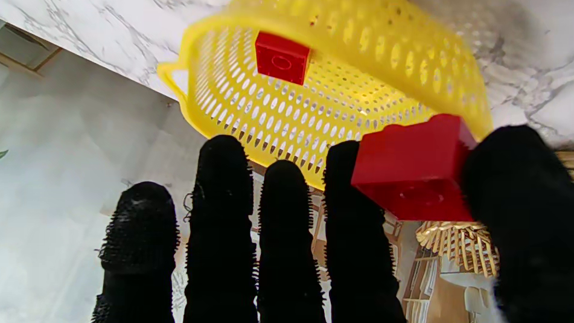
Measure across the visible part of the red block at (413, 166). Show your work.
True size ≈ 2.8 cm
Opposite edges: (355, 165), (461, 168)
Size in pixels = sqrt((461 - 355)^2 + (168 - 165)^2) = 106 px
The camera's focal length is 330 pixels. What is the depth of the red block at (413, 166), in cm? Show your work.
Depth = focal length * true size / size in pixels = 330 * 2.8 / 106 = 8.7 cm
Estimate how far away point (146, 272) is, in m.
0.089
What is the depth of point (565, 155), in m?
0.229
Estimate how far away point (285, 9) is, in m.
0.115
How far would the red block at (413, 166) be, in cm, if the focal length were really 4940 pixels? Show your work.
Depth = focal length * true size / size in pixels = 4940 * 2.8 / 106 = 130.5 cm
